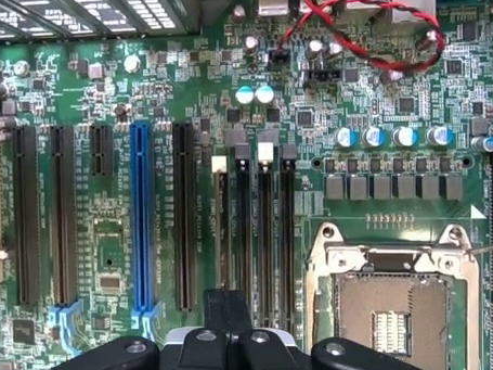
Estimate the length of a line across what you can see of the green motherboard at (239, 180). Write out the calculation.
Actual size ≈ 23.7 cm
Edges: (0, 180), (489, 182)
Size in the image = sqrt((489 - 0)^2 + (182 - 180)^2) = 489 px
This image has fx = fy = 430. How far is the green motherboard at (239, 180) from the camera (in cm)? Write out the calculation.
Distance from the camera = focal length * actual size / size in the image = 430 * 23.7 / 489 = 20.8 cm
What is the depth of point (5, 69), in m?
0.22
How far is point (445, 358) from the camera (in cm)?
19.4
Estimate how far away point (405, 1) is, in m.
0.17
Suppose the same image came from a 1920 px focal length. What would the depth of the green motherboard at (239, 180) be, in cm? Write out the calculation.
Distance from the camera = focal length * actual size / size in the image = 1920 * 23.7 / 489 = 93.1 cm
